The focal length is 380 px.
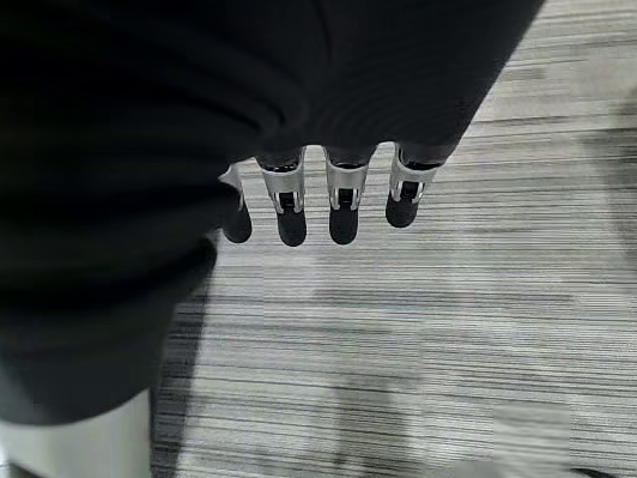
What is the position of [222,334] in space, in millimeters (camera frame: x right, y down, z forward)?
(-198, 197, 774)

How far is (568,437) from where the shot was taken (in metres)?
0.606

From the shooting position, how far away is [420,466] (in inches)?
25.65

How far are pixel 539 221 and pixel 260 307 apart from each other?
0.552m

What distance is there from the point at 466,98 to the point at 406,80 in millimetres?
14

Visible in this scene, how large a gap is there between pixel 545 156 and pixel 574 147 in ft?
0.163

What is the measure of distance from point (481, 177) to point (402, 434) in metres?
0.494

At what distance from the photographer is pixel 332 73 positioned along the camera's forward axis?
63 millimetres

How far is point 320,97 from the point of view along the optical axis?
69 millimetres

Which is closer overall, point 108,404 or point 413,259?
point 108,404

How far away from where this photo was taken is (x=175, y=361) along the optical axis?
786mm

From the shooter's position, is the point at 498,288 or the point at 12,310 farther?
the point at 498,288

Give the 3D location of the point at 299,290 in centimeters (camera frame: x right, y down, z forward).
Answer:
(-3.7, 10.4, 75.7)

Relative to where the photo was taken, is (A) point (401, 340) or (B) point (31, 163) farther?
(A) point (401, 340)

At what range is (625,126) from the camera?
0.679 m

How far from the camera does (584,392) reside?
2.011ft

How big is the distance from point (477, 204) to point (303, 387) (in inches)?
18.93

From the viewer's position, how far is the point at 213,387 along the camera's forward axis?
757 mm

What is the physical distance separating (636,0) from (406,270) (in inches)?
26.43

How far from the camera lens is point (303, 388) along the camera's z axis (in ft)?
2.364

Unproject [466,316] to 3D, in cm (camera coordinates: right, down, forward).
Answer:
(26.8, 14.1, 68.0)
